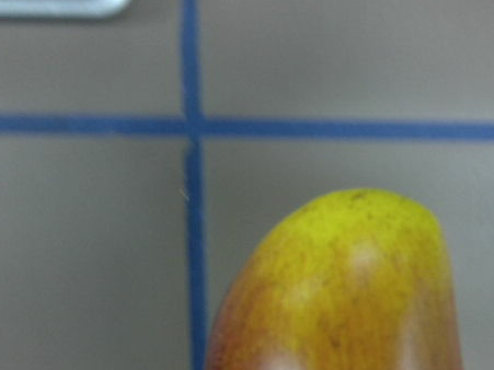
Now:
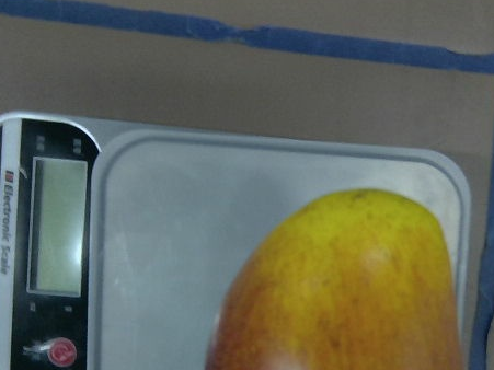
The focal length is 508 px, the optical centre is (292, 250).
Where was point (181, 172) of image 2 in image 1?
out of view
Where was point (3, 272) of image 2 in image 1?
out of view
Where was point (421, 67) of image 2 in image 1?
out of view
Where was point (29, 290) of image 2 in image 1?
out of view
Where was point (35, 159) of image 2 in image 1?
out of view
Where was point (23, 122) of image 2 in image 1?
out of view
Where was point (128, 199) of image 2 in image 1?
out of view
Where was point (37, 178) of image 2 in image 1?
out of view
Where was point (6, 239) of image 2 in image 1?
out of view
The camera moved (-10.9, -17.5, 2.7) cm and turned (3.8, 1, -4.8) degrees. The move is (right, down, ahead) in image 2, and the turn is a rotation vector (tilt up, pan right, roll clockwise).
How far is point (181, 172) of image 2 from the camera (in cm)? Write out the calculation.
Same point in image 1: out of view, so can't triangulate
Depth ≈ 19.4 cm
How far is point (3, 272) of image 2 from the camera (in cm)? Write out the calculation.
Same point in image 1: out of view, so can't triangulate
Depth ≈ 20.7 cm
